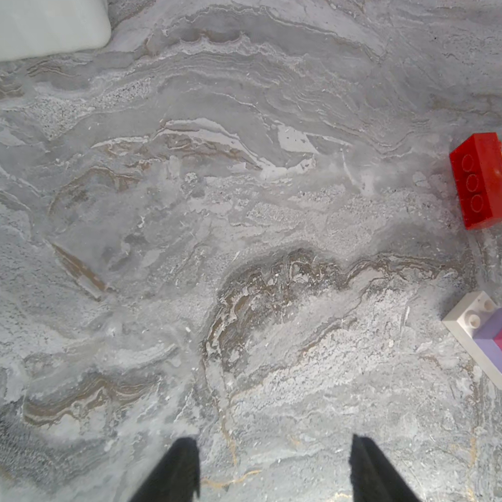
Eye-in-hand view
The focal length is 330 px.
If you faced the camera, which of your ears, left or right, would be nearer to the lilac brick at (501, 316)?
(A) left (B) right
A
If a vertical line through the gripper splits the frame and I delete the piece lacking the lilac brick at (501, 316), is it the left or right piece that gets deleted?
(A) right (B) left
B
